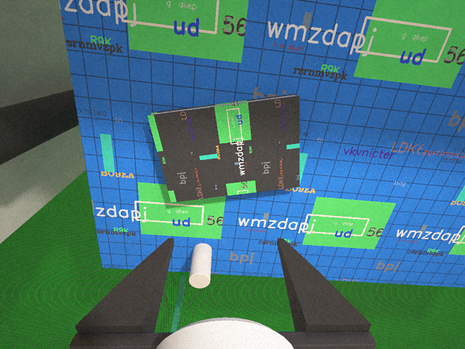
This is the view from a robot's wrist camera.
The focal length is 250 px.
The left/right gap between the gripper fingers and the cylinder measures 51 mm left.
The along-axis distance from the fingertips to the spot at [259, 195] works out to 277 mm.
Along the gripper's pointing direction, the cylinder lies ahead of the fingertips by 210 mm.
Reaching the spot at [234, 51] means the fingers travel 12 mm right, 110 mm up and 278 mm forward.
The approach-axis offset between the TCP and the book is 256 mm.
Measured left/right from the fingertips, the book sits 3 mm right.
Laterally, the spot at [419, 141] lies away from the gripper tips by 338 mm right.
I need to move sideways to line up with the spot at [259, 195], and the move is 60 mm right.
